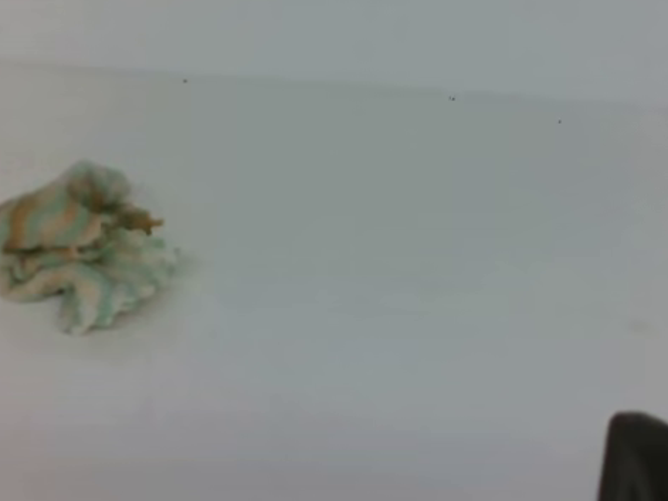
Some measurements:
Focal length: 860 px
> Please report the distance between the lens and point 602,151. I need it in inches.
21.7 inches
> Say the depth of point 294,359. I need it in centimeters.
36.8 centimeters
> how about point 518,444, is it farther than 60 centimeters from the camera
no
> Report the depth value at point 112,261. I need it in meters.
0.369 meters
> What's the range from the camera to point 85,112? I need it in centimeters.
53.0 centimeters
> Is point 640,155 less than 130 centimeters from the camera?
yes
